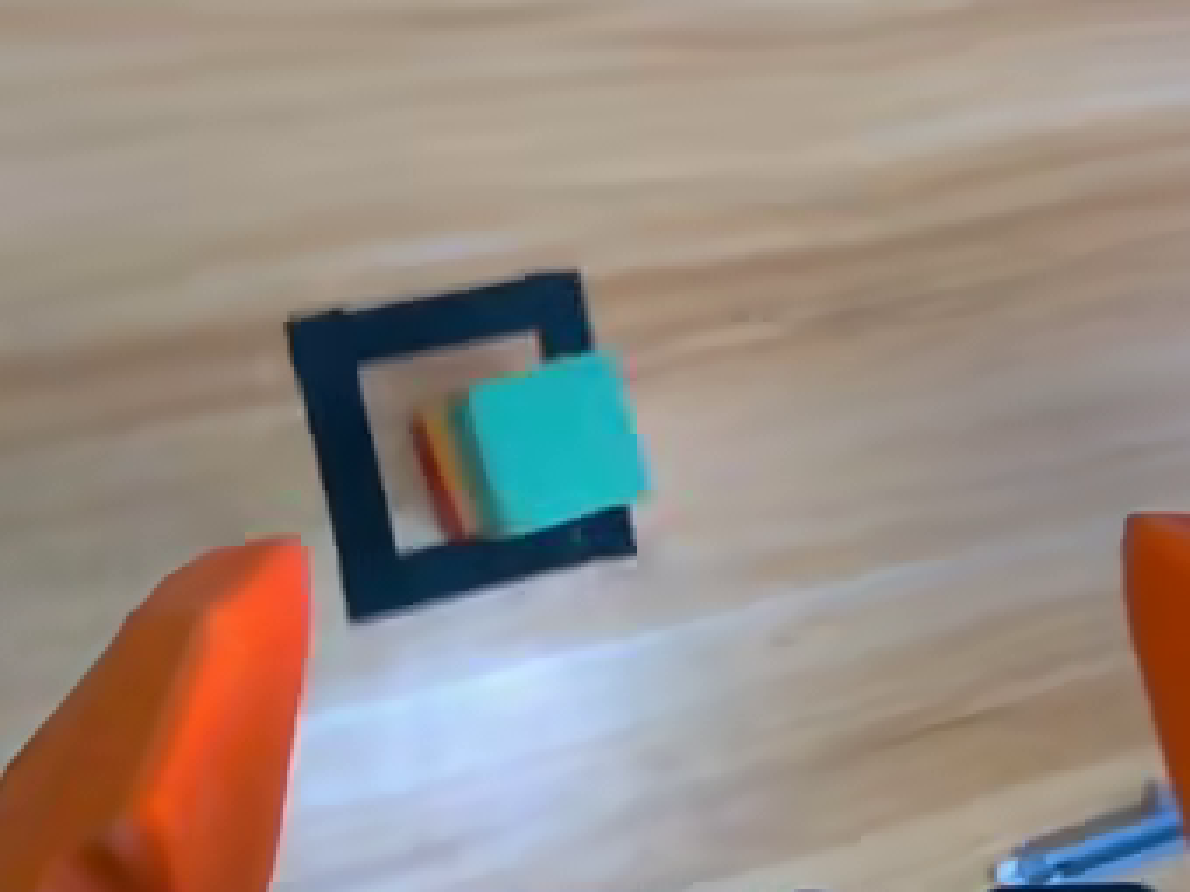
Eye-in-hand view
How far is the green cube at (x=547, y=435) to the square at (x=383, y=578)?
0.096 m
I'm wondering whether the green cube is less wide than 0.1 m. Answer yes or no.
yes
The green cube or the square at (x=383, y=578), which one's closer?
the green cube
